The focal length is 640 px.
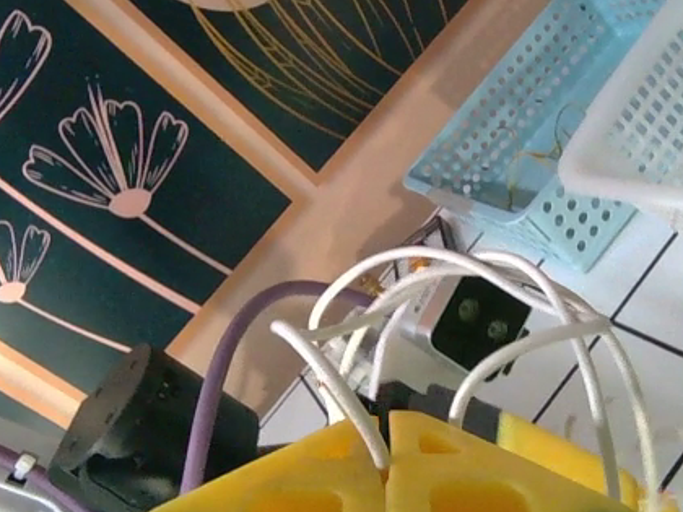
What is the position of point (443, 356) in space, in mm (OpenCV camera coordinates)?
(41, 40, 256)

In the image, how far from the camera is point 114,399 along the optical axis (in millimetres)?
258

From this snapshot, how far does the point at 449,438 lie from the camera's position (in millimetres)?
82

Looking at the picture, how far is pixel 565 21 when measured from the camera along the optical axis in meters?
0.63

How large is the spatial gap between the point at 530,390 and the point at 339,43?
1.482ft

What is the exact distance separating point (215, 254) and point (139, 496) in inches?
19.56

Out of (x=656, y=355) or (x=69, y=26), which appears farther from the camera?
(x=69, y=26)

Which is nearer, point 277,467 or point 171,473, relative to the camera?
point 277,467

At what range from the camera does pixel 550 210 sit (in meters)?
0.45

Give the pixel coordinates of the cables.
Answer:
[579, 360]

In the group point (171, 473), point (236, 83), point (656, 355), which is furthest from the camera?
point (236, 83)

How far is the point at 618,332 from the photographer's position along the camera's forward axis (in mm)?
426

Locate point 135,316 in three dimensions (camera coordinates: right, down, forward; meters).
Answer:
(-0.225, 0.065, 0.718)

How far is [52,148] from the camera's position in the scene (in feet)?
2.14

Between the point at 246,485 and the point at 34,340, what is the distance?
0.69 meters

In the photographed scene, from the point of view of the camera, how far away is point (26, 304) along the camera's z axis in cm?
68.0

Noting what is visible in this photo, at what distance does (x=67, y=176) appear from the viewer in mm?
662

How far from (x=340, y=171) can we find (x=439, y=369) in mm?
516
